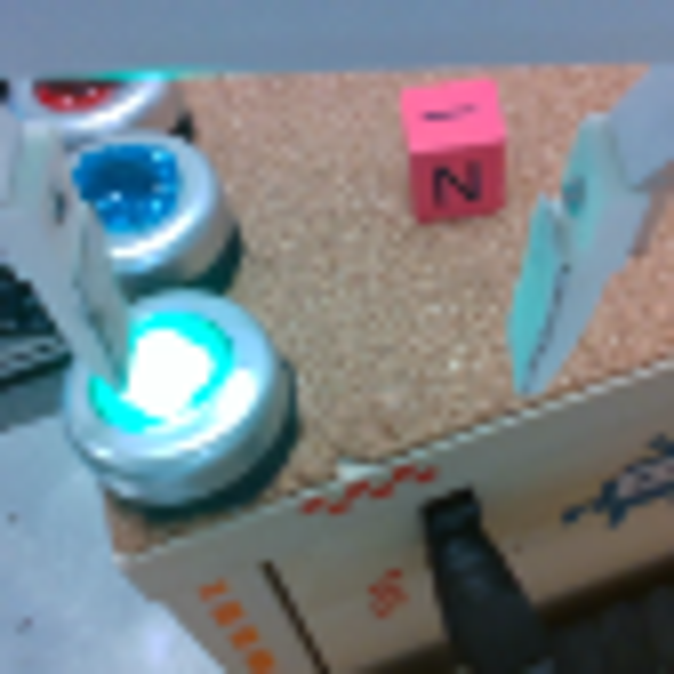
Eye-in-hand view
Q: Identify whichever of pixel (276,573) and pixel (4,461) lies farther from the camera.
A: Pixel (4,461).
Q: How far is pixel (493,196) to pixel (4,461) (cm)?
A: 63.3 cm.
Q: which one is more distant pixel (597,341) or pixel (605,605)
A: Pixel (605,605).
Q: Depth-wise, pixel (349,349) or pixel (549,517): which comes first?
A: Pixel (349,349).
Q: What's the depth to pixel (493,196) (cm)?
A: 32.0 cm.
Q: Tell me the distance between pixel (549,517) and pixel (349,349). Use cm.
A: 12.9 cm.
